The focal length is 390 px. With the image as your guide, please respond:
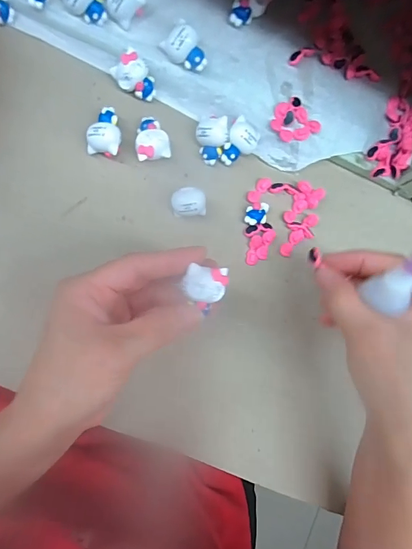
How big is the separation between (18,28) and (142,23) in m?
0.095

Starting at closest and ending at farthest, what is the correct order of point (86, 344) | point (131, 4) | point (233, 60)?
1. point (86, 344)
2. point (131, 4)
3. point (233, 60)

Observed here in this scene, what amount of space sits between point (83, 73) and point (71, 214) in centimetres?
11.1

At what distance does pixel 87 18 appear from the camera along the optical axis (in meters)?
0.294

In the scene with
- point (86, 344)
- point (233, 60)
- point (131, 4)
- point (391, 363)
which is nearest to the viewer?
point (86, 344)

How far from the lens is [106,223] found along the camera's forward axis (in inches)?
11.77

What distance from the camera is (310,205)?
1.081 feet

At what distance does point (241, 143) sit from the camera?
1.021ft

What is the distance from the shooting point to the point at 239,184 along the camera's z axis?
0.326 meters

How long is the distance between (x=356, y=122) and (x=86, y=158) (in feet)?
0.717

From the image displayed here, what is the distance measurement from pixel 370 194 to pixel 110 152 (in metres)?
0.222

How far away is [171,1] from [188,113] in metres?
0.082

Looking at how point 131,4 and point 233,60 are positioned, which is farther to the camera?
point 233,60

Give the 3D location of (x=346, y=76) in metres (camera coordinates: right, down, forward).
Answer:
(0.112, -0.159, 0.331)

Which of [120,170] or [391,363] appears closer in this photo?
[391,363]

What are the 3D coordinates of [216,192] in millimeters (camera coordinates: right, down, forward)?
(8, -67, 323)

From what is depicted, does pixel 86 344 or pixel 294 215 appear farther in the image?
pixel 294 215

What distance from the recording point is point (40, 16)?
11.56 inches

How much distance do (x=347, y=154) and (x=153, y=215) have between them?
167mm

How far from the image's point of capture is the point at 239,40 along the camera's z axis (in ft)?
1.039

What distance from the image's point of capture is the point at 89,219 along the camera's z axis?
0.973 ft

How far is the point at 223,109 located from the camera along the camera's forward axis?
31.8 cm

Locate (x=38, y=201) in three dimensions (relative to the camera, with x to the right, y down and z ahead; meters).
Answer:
(-0.127, -0.055, 0.288)
